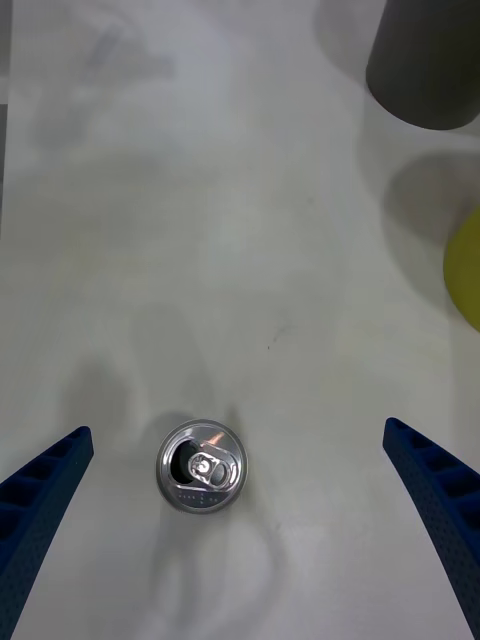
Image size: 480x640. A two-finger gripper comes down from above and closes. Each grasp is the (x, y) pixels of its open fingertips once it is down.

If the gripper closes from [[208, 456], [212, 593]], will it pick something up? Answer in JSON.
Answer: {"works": false, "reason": "finger_hits_object"}

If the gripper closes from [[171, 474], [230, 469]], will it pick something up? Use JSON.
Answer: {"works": false, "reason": "too_narrow"}

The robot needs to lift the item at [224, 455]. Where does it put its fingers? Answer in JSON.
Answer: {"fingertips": [[164, 420], [240, 513]]}

